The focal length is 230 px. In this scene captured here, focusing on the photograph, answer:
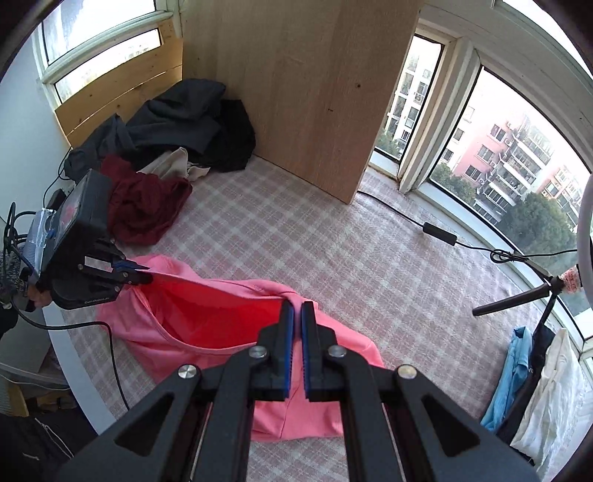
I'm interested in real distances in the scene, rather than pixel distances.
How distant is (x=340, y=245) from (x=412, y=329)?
0.606 ft

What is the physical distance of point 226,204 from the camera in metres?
0.413

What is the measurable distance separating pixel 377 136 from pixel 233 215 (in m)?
0.286

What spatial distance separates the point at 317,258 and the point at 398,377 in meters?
0.303

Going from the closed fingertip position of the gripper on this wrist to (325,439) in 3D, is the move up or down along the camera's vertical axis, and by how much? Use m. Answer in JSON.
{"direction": "down", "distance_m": 0.218}

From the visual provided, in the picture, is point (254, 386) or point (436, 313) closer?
point (254, 386)

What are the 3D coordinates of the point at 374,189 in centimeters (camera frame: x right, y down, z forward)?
(16.3, -12.1, 45.3)

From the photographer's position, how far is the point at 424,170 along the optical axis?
0.411 meters

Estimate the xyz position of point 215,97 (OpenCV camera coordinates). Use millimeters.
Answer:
(-178, -327, 399)

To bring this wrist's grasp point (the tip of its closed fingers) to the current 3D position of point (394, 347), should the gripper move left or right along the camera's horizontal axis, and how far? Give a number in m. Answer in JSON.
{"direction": "right", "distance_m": 0.142}

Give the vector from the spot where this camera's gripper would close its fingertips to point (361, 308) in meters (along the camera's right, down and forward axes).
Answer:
(0.095, 0.056, 0.195)

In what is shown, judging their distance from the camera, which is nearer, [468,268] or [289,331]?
[289,331]

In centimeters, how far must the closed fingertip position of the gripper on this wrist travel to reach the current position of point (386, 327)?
23.9

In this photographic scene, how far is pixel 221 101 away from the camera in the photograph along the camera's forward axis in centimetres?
42.2

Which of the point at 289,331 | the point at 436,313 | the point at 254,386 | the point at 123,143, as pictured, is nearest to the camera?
the point at 254,386

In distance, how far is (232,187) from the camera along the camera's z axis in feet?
1.433

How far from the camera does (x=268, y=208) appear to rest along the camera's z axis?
16.25 inches

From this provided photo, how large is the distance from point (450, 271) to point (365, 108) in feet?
1.081

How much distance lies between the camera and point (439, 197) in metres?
0.441

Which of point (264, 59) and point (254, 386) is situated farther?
point (264, 59)

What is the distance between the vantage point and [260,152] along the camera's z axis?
0.486 m

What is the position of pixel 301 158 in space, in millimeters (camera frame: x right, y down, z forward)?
(9, -177, 433)

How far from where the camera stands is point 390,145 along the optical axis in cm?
45.1

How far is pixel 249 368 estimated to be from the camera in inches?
2.74

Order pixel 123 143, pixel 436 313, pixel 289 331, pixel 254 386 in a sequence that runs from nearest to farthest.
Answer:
pixel 254 386
pixel 289 331
pixel 436 313
pixel 123 143

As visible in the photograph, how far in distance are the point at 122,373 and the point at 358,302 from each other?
0.396m

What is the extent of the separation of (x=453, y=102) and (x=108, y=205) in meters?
0.654
